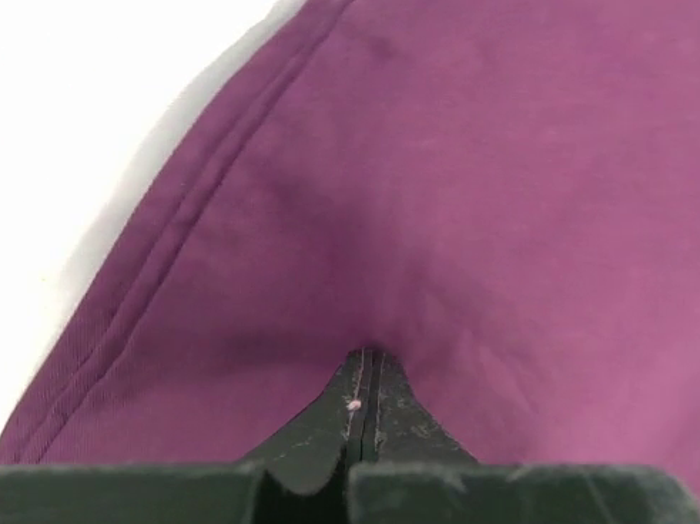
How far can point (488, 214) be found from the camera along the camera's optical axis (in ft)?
0.541

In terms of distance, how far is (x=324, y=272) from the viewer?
15.3 cm

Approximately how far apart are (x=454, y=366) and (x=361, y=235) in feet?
0.179

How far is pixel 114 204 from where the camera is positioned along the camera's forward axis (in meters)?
0.142

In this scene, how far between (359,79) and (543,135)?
2.36 inches

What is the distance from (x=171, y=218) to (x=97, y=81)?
0.033 meters

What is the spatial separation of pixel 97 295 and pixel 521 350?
12.7 centimetres

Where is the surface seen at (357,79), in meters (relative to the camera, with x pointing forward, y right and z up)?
(0.145, 0.002, 0.046)

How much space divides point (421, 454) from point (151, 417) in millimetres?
95

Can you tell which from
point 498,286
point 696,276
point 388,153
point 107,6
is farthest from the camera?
point 696,276

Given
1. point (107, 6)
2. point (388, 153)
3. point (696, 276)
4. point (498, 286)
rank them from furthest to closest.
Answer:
1. point (696, 276)
2. point (498, 286)
3. point (388, 153)
4. point (107, 6)

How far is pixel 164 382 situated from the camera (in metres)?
0.149

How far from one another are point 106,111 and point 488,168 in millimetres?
100

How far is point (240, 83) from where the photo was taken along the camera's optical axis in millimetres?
138

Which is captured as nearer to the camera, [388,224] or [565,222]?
[388,224]

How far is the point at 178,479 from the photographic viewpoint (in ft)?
0.112

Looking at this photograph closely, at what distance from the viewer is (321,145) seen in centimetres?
14.5

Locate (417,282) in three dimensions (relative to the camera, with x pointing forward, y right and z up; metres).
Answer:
(0.162, 0.020, -0.006)

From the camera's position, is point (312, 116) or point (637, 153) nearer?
point (312, 116)

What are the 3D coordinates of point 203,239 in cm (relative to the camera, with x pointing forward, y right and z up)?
(14.1, -3.6, 0.5)

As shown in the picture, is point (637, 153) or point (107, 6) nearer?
point (107, 6)

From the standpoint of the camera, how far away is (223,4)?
137mm

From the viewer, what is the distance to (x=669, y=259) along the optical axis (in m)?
0.195
